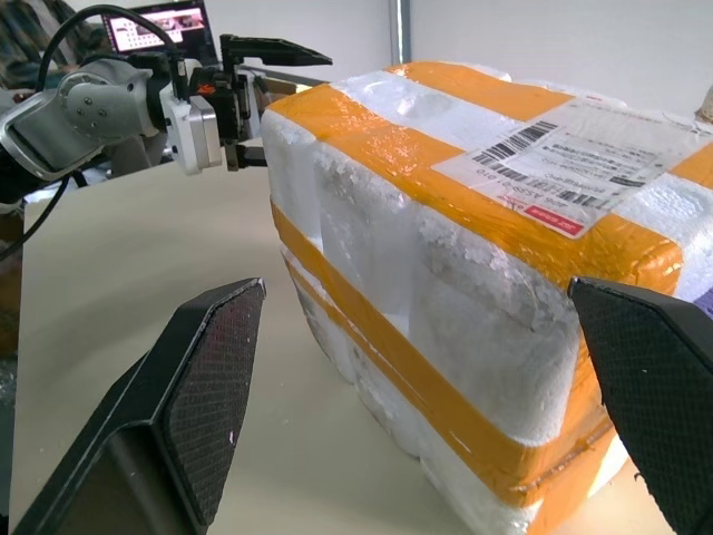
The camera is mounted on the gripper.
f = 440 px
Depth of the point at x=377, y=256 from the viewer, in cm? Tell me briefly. It's about 18.4 centimeters away.
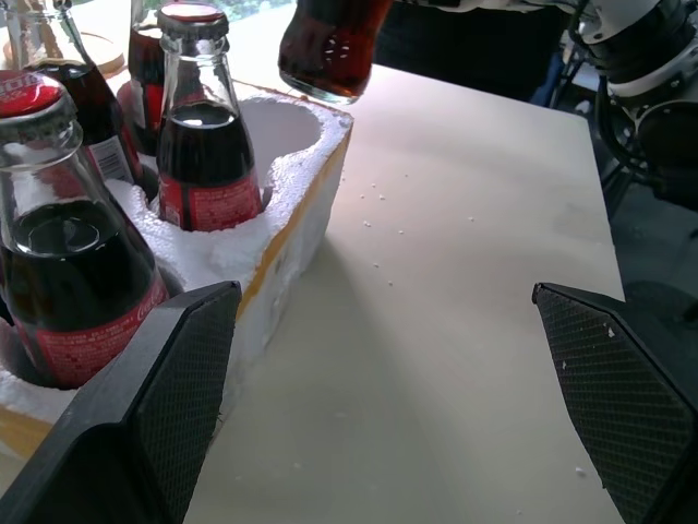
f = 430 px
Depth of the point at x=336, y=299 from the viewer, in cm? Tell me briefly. It's about 30.8 centimeters away.
